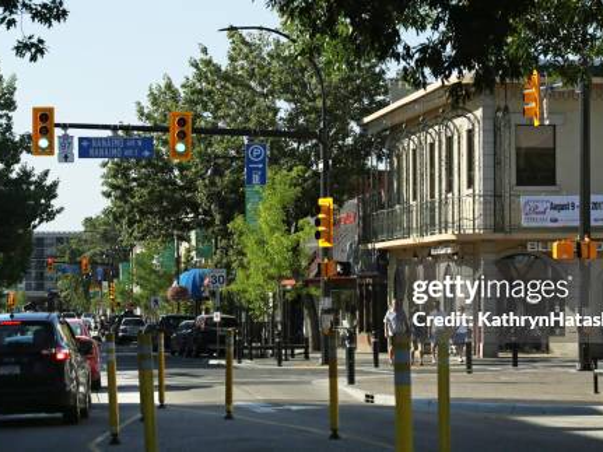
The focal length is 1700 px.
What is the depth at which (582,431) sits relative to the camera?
71.6ft

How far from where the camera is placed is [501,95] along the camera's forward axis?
52.2 metres

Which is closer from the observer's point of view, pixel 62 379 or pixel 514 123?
pixel 62 379

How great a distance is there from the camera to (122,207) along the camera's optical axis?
7502 cm

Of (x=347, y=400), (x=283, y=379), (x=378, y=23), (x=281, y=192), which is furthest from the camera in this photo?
(x=281, y=192)

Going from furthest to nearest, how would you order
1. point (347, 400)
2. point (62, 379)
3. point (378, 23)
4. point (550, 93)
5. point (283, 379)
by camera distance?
point (550, 93) → point (283, 379) → point (347, 400) → point (62, 379) → point (378, 23)

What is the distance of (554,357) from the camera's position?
51.1m

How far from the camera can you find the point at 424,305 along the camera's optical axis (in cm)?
5309

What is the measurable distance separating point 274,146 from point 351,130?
138 inches

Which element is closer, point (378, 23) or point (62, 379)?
point (378, 23)

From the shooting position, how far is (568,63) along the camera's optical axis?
23.2m

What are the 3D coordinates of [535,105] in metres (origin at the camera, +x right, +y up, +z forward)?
(5.06, 2.60, 36.67)

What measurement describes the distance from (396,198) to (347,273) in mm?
3648

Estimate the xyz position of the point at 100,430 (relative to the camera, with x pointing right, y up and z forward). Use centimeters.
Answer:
(-256, -260, 2161)

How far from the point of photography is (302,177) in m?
70.1

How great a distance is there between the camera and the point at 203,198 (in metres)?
72.0

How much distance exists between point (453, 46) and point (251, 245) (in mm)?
45068

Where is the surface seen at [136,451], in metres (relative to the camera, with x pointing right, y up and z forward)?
(-1.74, -2.37, 17.85)

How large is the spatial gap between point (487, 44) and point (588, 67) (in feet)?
25.4

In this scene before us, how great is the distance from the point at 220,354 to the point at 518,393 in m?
32.4

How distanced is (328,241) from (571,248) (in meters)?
6.78

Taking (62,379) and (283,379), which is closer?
(62,379)

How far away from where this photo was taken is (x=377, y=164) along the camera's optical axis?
6454 centimetres
